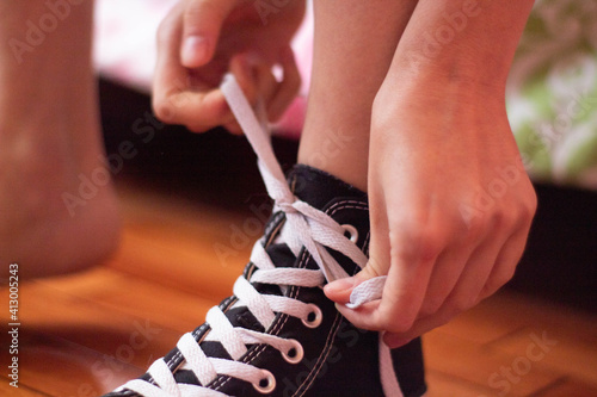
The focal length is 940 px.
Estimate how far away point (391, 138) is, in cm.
42.1
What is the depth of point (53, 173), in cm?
64.4
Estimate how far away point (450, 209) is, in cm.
41.2
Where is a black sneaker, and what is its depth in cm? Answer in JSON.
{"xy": [288, 304], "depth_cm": 48.3}
